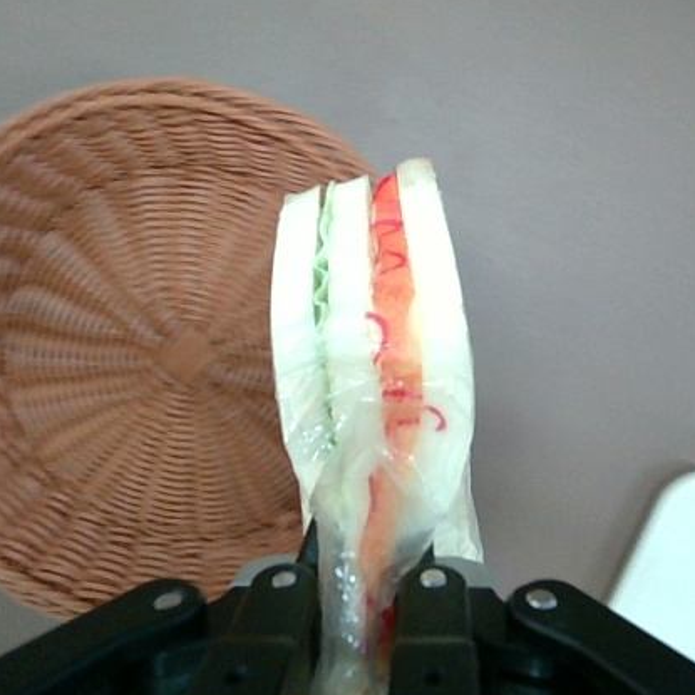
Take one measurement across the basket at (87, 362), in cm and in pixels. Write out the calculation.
Actual size ≈ 28.3 cm
Edge pixels: (53, 616), (155, 81)
Size in the image = √((155 − 53)² + (616 − 81)²) = 545 px
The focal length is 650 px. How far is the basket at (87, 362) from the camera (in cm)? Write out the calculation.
Depth = focal length × actual size ÷ size in the image = 650 × 28.3 ÷ 545 = 33.8 cm
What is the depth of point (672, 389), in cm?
41.0
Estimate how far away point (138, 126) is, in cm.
33.8
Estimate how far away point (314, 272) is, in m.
0.176
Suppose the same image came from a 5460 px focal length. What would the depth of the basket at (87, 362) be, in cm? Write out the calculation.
Depth = focal length × actual size ÷ size in the image = 5460 × 28.3 ÷ 545 = 283.5 cm
